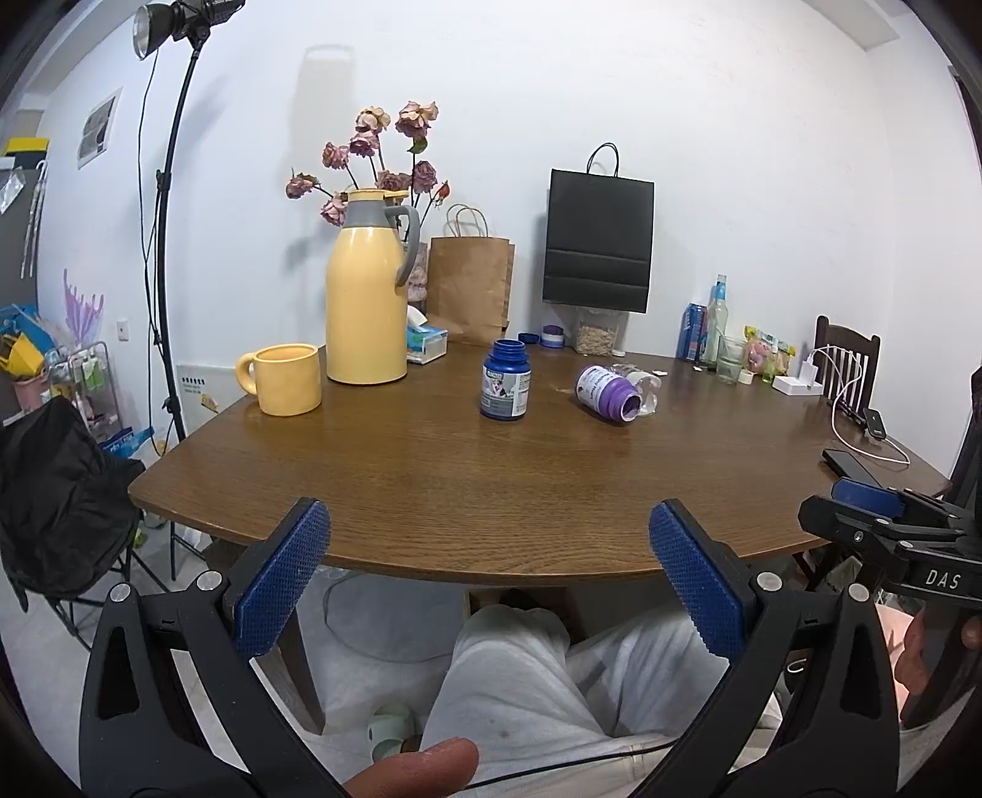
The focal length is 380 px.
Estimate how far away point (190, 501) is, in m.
0.256
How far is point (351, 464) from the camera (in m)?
0.365
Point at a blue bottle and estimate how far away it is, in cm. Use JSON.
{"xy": [505, 381], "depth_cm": 47.4}
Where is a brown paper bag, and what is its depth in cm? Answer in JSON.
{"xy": [471, 289], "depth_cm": 89.1}
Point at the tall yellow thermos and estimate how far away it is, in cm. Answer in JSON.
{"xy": [367, 295], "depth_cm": 52.2}
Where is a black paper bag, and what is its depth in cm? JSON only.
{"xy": [599, 243], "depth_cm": 78.5}
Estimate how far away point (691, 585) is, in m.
0.076
